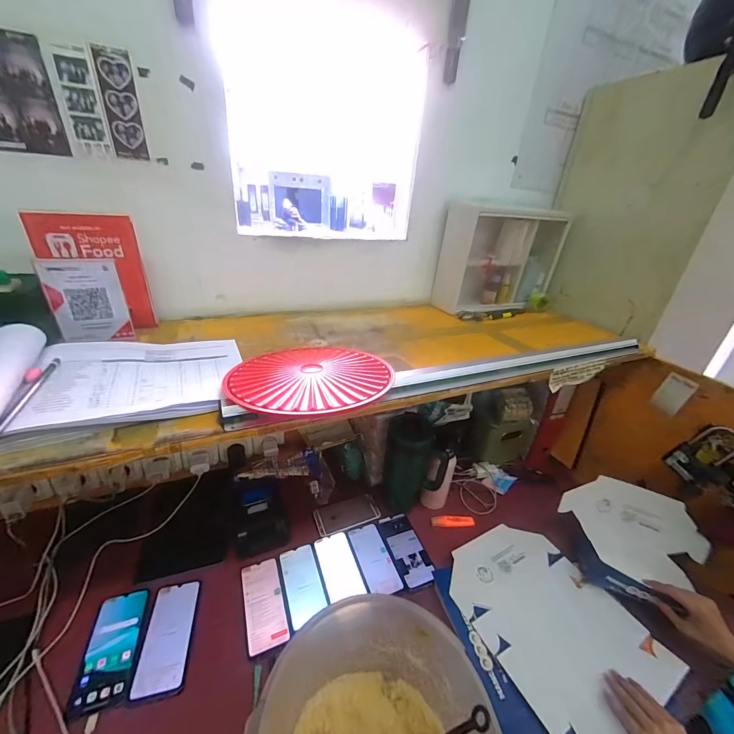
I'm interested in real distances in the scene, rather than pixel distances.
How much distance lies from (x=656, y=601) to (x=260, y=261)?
104.0 centimetres

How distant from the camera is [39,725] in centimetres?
46.5

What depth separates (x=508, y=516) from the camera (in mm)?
824

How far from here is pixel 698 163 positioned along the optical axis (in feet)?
2.240

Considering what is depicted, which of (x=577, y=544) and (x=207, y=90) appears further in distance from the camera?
(x=577, y=544)

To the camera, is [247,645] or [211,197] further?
[211,197]

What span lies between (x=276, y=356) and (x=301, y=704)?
50.0cm

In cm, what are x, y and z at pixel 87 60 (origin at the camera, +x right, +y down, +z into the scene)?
(-43.9, -48.2, 51.2)

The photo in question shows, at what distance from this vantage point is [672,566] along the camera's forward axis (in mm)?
685

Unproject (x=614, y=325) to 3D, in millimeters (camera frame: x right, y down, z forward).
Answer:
(799, -135, 1053)

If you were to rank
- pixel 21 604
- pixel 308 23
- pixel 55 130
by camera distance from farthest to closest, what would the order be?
1. pixel 308 23
2. pixel 21 604
3. pixel 55 130

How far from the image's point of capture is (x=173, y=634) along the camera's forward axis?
0.567 metres

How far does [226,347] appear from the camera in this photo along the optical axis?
59.4cm

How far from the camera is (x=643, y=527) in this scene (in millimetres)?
730

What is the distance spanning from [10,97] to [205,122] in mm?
272

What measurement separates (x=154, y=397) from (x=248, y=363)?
0.143 meters

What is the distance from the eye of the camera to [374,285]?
84.8cm

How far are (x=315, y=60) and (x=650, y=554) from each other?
1.291 meters

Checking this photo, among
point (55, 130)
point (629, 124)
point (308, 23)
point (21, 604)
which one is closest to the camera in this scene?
point (55, 130)

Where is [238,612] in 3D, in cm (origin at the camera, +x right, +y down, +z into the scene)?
(-23.8, 45.6, 60.3)

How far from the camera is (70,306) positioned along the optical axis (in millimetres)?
538

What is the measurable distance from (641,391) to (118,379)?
44.16 inches

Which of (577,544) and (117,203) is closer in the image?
(117,203)
